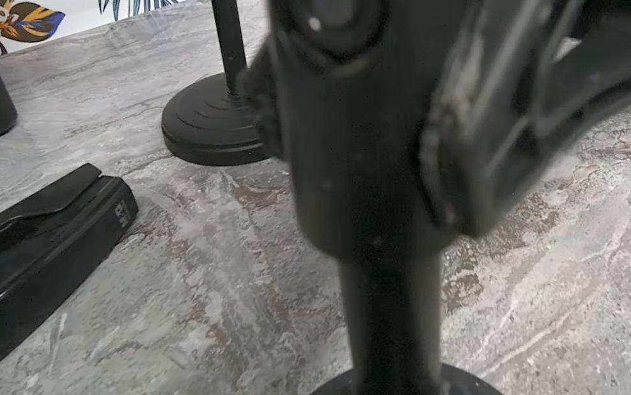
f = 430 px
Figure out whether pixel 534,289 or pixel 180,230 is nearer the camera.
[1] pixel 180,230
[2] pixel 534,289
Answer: [2]
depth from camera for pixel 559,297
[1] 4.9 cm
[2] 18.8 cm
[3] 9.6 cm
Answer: [2]
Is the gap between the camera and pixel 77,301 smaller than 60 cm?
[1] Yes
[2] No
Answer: [1]
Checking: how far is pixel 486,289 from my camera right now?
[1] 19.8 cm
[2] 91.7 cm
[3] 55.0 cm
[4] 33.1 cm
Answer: [1]
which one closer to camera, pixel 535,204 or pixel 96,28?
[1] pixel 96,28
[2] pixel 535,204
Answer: [2]
